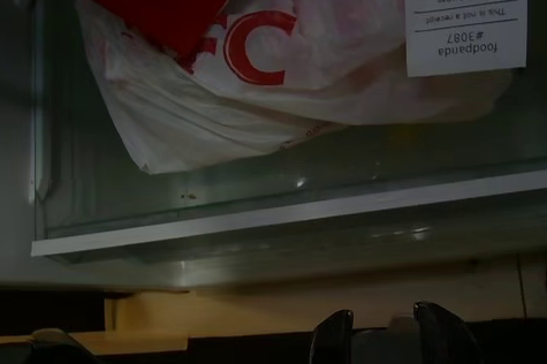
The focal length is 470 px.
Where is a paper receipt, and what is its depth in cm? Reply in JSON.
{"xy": [464, 17], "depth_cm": 15.2}
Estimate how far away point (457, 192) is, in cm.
21.1
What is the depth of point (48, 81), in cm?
26.8
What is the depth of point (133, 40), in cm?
17.6
